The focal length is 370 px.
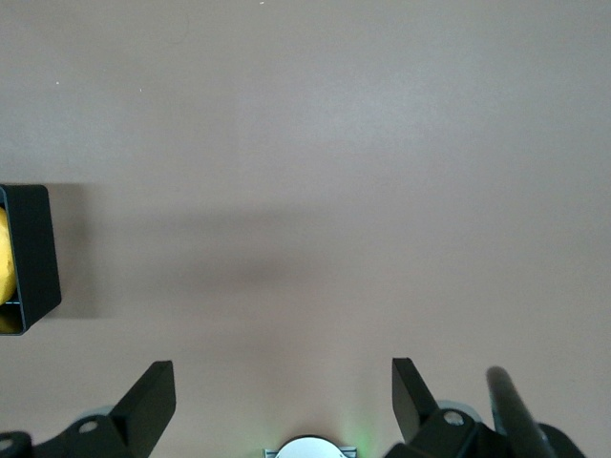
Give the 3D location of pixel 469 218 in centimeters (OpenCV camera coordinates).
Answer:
(27.7, -2.0, 63.2)

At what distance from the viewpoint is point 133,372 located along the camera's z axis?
2.327 feet

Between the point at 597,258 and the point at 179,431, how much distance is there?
0.85m

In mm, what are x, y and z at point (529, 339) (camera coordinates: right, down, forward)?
(408, 200, 674)

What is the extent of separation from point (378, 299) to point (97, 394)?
0.58m

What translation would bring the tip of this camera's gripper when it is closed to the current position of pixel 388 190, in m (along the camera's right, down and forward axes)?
(0.146, -0.128, 0.462)

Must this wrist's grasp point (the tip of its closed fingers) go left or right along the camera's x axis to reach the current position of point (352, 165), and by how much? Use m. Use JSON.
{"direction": "right", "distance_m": 0.086}

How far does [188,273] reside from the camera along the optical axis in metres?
0.67

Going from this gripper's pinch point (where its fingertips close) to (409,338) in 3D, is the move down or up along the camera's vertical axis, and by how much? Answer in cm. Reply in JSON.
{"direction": "down", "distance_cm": 13.9}

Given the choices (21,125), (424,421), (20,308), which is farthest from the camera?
(21,125)

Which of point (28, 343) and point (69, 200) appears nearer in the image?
point (69, 200)

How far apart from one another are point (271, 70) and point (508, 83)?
1.246ft

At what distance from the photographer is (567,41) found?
1.875ft

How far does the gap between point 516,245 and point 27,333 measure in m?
0.91

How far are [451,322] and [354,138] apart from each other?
37.5 cm

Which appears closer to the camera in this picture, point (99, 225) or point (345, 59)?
point (345, 59)

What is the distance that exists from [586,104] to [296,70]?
1.545ft

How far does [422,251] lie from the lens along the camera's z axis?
2.119ft

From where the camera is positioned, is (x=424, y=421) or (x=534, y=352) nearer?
(x=424, y=421)

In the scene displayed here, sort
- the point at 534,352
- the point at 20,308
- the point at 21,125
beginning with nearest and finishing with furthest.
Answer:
1. the point at 20,308
2. the point at 21,125
3. the point at 534,352

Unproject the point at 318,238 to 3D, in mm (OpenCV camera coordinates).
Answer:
(18, 13, 645)

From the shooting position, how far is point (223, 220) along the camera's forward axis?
64.3cm

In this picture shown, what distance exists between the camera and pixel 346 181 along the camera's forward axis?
625 millimetres

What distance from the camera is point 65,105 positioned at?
609mm

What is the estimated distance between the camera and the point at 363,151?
61.4 centimetres

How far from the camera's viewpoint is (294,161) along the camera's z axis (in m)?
0.62

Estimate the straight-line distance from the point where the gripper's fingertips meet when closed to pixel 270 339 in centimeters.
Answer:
54.6
